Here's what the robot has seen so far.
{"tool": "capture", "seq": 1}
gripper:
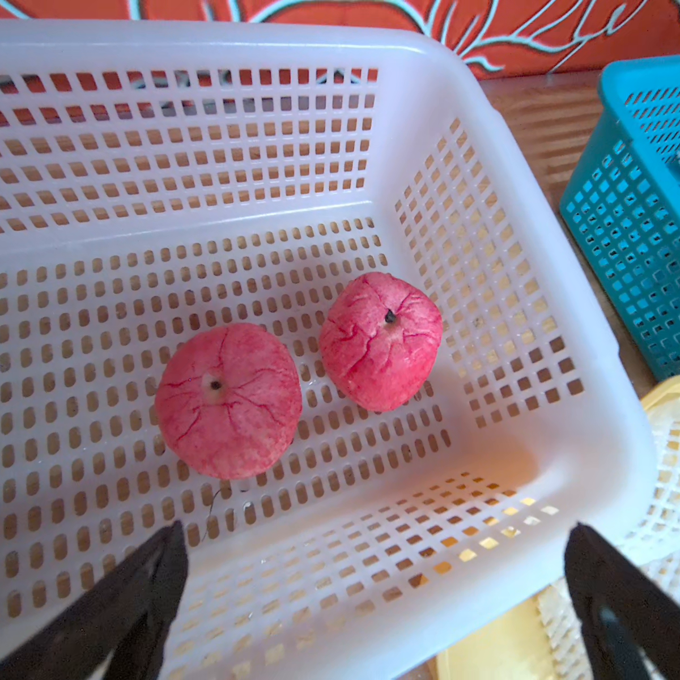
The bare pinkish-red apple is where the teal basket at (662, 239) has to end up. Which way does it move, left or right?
Left

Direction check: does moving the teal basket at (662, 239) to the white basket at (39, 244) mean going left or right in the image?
Left

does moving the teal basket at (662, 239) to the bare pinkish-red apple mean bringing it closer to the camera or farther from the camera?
Closer

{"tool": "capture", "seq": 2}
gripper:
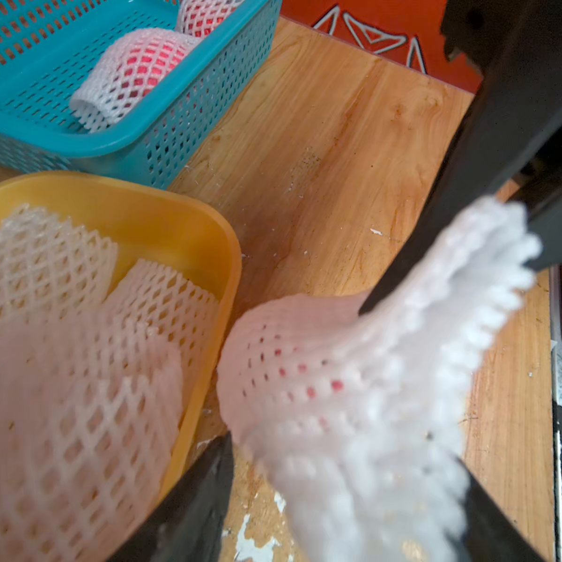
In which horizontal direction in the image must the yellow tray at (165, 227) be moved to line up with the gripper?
Right

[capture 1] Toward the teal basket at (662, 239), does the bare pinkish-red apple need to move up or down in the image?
Up

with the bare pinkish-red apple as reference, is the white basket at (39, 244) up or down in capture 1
Up

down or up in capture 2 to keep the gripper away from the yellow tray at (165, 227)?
Down

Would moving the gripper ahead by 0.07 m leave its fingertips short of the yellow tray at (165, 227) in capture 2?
Yes

